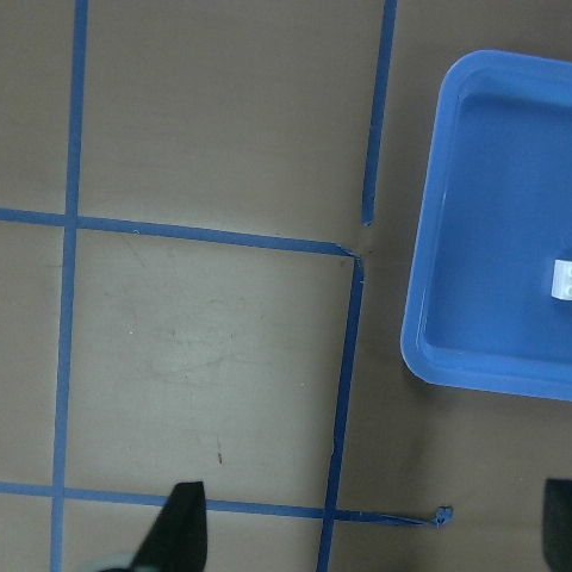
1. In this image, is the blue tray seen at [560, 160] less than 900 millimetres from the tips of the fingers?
Yes.
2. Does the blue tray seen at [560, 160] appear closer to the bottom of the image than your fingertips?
No.
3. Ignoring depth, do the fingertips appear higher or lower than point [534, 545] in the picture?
Higher.
